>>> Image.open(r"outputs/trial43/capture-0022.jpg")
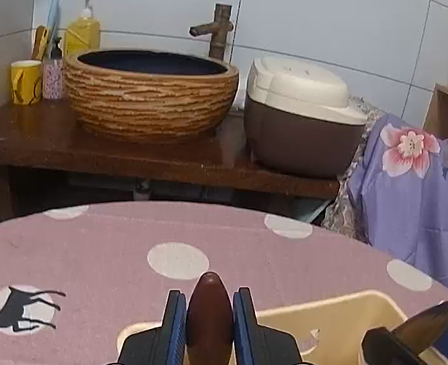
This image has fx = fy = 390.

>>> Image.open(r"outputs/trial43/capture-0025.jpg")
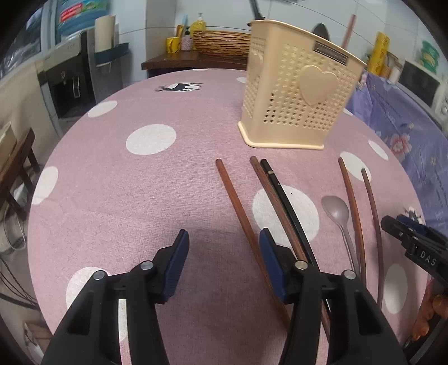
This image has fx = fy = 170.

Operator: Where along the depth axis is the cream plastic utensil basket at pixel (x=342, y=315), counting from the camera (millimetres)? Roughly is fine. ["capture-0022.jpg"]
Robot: Around 192 millimetres.
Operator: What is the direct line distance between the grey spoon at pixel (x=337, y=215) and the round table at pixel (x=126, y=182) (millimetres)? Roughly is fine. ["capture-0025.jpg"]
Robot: About 231 millimetres, straight-line.
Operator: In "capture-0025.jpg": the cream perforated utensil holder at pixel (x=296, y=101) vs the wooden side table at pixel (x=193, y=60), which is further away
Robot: The wooden side table, by depth.
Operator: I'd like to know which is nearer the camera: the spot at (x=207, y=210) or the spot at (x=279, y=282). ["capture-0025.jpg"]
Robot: Going with the spot at (x=279, y=282).
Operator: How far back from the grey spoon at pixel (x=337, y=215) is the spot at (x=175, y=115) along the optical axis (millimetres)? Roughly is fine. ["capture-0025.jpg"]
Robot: That's about 88 millimetres.
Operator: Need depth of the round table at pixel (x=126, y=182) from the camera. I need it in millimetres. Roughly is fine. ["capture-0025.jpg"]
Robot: Roughly 159 millimetres.
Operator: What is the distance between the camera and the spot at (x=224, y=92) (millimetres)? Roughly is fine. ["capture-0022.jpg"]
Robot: The spot at (x=224, y=92) sits about 756 millimetres away.
